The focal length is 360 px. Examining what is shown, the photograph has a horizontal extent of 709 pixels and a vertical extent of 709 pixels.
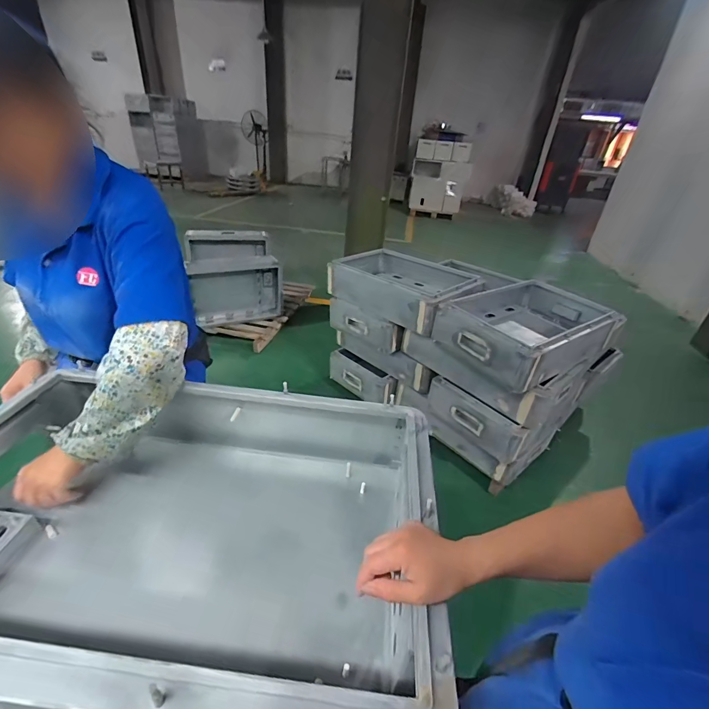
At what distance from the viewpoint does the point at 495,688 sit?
353 mm

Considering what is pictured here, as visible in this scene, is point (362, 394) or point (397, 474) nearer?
point (397, 474)

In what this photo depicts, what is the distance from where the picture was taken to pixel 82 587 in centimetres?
46.7

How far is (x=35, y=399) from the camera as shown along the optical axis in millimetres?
584

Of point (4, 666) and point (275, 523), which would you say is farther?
point (275, 523)

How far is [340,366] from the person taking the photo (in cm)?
193.3

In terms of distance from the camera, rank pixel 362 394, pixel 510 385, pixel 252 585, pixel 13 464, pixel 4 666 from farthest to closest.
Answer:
pixel 362 394
pixel 510 385
pixel 13 464
pixel 252 585
pixel 4 666

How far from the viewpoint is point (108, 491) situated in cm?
59.2

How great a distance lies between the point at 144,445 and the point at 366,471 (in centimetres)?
42.0

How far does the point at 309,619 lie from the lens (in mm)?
465

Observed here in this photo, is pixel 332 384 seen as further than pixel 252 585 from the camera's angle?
Yes

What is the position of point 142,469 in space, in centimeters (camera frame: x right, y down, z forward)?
(-36.9, 20.0, 63.7)

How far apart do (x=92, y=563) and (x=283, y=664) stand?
290mm

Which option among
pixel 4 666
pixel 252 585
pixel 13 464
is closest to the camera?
pixel 4 666

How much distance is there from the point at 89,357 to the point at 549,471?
5.617 ft

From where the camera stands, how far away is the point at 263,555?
523mm

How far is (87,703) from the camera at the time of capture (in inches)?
11.09

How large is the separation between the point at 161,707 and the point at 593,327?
58.94 inches

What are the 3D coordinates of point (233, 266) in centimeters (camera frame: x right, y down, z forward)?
(-79.1, -57.7, 238.2)

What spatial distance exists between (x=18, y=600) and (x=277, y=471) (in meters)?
0.358

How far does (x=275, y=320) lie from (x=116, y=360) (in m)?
2.032

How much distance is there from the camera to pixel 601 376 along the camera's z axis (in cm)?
172.7

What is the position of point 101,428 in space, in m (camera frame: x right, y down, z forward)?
(-0.372, 0.109, 0.537)
